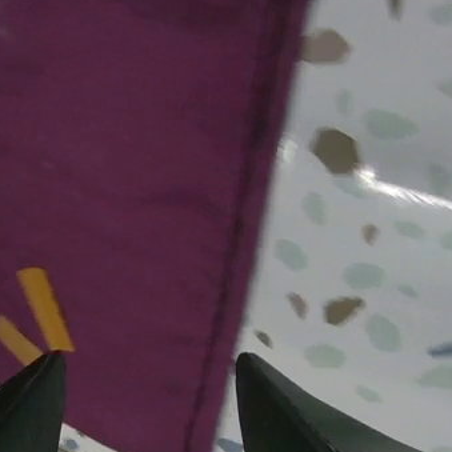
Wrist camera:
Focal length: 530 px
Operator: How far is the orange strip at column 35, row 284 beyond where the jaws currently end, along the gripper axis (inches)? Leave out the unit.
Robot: 5.4
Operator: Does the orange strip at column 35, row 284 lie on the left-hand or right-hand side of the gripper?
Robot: left
